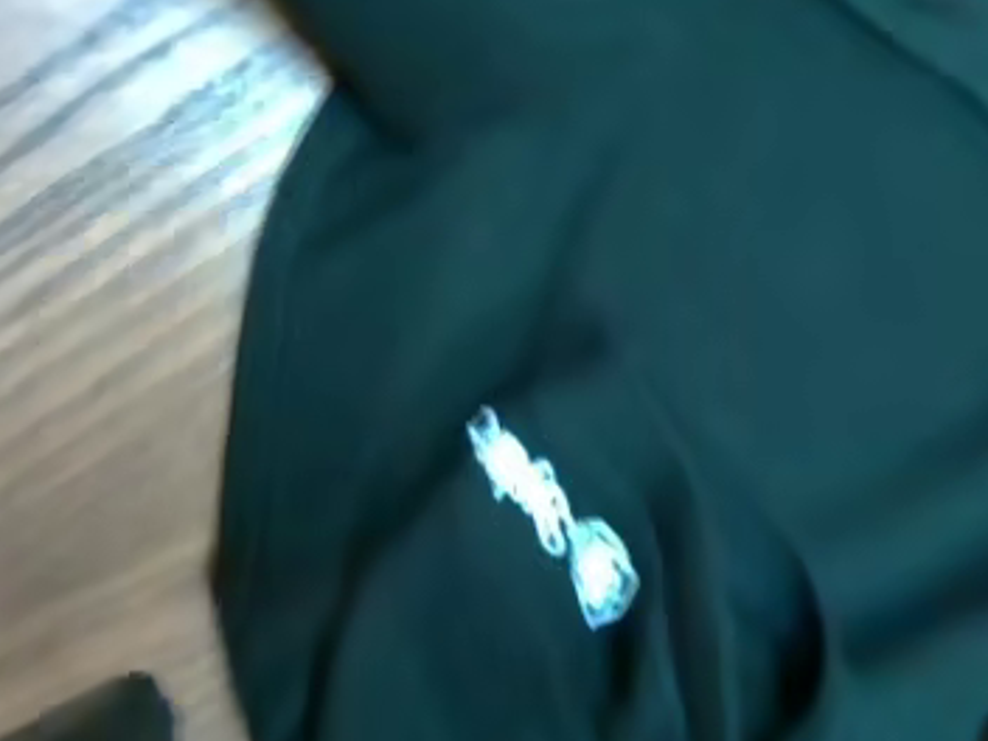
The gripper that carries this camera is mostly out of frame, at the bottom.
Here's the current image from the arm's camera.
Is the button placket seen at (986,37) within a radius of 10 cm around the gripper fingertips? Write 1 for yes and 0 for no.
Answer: 0
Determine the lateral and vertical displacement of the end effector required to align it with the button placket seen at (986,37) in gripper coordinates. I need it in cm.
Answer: right by 10.0 cm, up by 5.5 cm
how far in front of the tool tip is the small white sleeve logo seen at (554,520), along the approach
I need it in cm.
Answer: around 9.4 cm
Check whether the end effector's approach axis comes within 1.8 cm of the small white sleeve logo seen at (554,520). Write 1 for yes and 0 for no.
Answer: 0
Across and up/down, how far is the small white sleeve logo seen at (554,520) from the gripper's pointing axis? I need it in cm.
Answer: left by 0.5 cm, down by 3.6 cm
